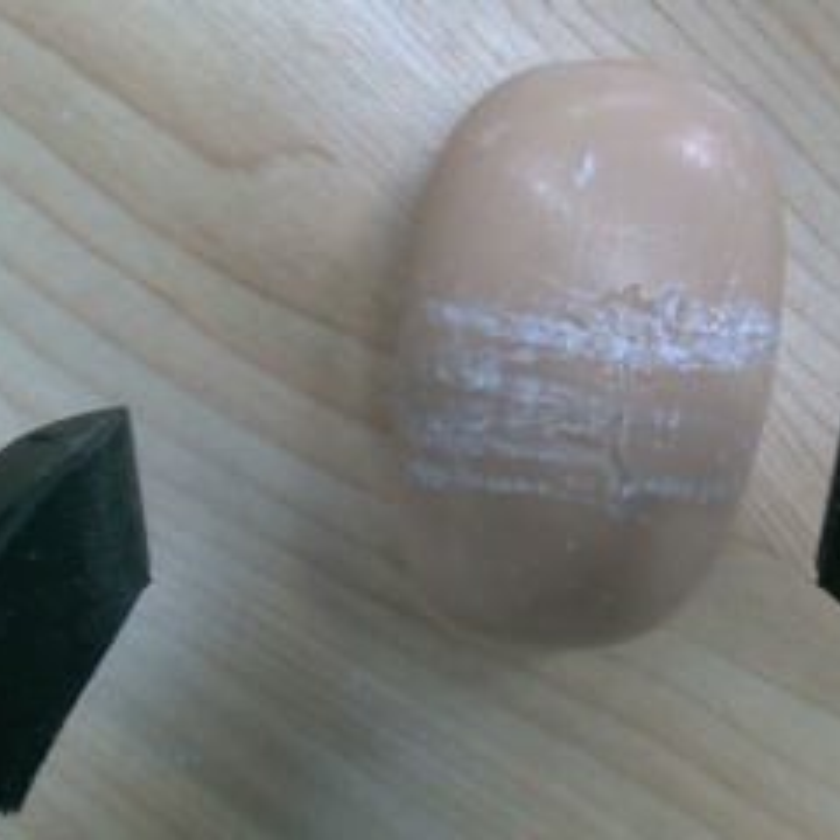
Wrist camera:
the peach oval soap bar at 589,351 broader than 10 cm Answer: no
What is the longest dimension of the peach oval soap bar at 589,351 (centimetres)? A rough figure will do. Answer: 9 cm
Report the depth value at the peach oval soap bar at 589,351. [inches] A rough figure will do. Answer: 4 in
